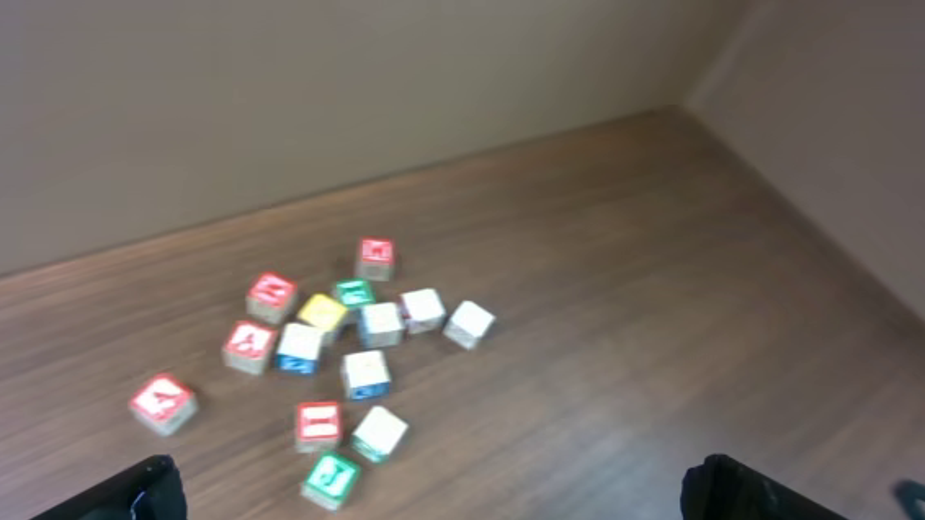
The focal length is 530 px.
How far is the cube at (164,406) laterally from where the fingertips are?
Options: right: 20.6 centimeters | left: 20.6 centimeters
left: 20.6 centimeters
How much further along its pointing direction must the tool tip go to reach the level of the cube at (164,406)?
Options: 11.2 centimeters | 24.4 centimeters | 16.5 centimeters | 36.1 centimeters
24.4 centimeters
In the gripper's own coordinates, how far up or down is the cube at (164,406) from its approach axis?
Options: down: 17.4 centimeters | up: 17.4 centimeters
down: 17.4 centimeters
